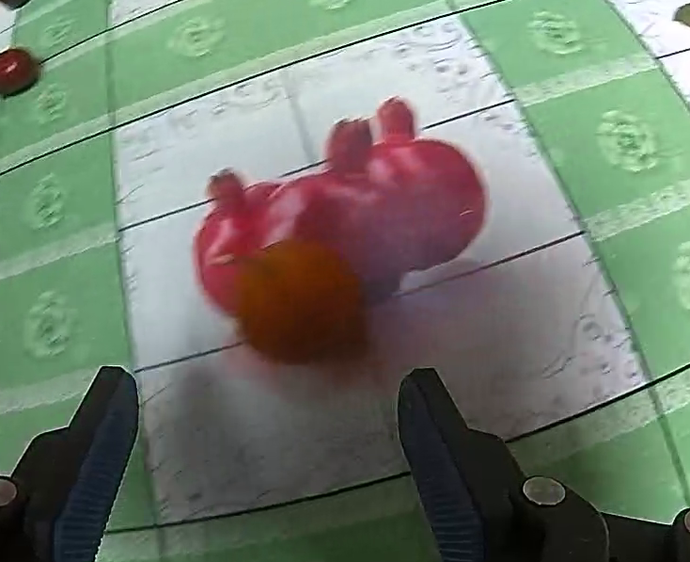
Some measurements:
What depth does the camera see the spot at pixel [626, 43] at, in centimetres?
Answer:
around 17.6 cm
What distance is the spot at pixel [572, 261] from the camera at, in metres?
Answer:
around 0.153 m
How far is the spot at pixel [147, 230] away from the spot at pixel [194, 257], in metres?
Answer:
around 0.021 m
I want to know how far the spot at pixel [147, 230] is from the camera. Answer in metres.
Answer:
around 0.180 m
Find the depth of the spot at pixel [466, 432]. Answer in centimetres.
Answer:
around 9.4 cm
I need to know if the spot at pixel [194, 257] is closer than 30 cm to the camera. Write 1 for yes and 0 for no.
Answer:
1
